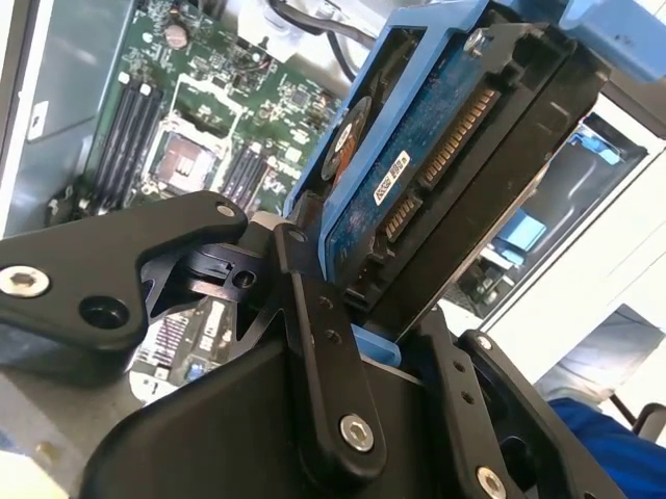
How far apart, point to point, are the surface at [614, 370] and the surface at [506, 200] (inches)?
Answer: roughly 48.4 inches
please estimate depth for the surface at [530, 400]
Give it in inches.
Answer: roughly 3.9 inches
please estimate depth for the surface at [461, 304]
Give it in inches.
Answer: roughly 14.7 inches
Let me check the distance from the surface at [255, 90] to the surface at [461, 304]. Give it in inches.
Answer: roughly 11.3 inches
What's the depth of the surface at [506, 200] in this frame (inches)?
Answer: roughly 3.6 inches
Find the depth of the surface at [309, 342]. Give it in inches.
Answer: roughly 3.1 inches
